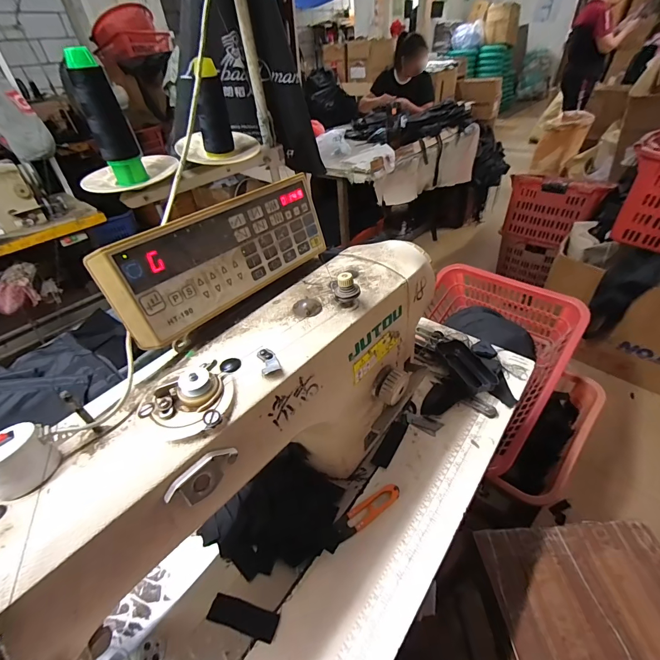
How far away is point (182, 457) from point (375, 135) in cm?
199.2

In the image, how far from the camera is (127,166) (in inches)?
17.17

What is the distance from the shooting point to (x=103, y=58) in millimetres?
2072

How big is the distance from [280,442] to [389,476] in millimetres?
212

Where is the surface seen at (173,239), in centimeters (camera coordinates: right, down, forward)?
(-12.7, -7.4, 27.6)

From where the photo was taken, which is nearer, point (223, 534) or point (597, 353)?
point (223, 534)

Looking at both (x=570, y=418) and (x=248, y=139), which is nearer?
(x=248, y=139)

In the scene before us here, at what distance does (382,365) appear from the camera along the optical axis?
0.388m

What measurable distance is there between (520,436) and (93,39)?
2.942 metres

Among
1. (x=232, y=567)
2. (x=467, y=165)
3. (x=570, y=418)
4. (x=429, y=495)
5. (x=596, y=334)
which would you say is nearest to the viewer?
(x=232, y=567)

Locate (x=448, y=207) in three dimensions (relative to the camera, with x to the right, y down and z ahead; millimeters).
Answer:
(830, -862, 2385)

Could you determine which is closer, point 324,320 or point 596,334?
point 324,320

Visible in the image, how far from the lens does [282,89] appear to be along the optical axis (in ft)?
1.740

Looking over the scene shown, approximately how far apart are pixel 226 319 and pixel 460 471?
346mm

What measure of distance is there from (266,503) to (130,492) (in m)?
0.217

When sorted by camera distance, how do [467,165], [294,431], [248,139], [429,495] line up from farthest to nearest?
[467,165], [248,139], [429,495], [294,431]

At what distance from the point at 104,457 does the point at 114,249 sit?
14.6cm

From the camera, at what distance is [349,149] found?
163.7 centimetres

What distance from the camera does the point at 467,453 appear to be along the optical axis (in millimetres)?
453

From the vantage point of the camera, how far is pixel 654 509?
102.0 cm

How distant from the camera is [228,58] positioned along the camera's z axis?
0.495 metres

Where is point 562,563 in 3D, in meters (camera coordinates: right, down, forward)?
(0.385, 0.386, 0.562)

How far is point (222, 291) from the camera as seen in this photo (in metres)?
0.313
